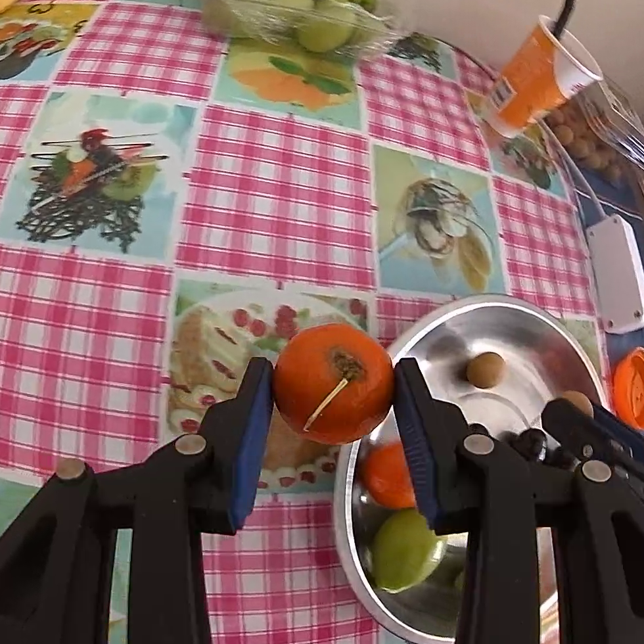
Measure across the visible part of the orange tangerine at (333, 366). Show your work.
Physical span ≈ 3.7 cm
Endpoints: (333, 322), (333, 445)
Apparent span = 445 - 322 = 123 px
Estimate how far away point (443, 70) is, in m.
0.386
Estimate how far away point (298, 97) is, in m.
0.287
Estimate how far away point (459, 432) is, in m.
0.084
